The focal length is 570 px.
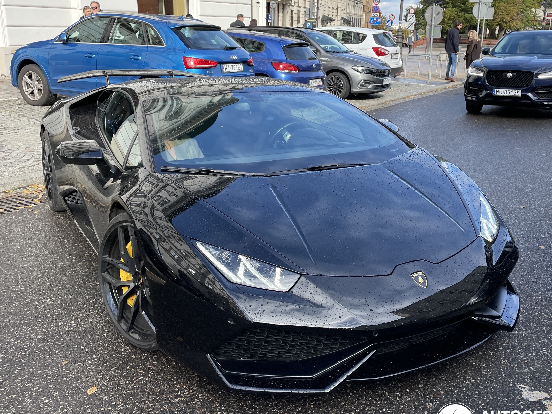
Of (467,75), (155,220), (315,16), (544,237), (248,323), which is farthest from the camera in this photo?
(315,16)

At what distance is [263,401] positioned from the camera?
243 centimetres

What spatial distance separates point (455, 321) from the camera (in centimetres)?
235

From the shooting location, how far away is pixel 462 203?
2973mm

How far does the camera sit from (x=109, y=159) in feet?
11.1

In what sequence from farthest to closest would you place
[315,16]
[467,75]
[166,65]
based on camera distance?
1. [315,16]
2. [467,75]
3. [166,65]

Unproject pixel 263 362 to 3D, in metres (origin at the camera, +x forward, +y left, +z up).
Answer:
(2.21, 0.05, -0.60)

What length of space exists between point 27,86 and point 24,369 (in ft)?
29.1

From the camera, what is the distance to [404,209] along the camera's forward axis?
2.79m

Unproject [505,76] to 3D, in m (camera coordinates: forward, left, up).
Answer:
(10.79, -4.27, 2.43)

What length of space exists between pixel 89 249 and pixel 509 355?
2878 mm

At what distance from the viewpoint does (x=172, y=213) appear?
8.50 feet

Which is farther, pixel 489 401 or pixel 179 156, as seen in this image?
pixel 179 156

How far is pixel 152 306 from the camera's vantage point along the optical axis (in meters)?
2.51

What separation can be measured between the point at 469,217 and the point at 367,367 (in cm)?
104

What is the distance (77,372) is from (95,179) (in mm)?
1248

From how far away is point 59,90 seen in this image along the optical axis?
9698 millimetres

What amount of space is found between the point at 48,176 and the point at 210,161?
8.50 ft

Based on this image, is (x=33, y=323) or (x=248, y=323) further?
(x=33, y=323)

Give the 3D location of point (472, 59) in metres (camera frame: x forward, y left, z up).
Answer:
(18.95, -6.45, 4.83)

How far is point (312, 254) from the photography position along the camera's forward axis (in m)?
2.37

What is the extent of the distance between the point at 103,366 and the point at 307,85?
2460 mm

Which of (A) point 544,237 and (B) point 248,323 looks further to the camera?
(A) point 544,237
